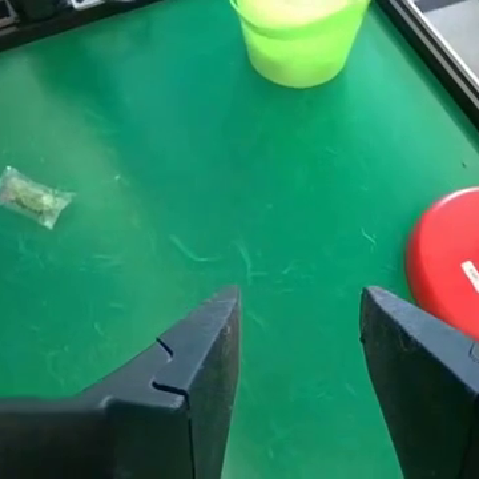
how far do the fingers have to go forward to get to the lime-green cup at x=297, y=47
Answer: Approx. 33.5 centimeters.
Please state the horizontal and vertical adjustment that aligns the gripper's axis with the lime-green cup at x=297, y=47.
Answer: Right: 1.2 centimeters / up: 8.1 centimeters.
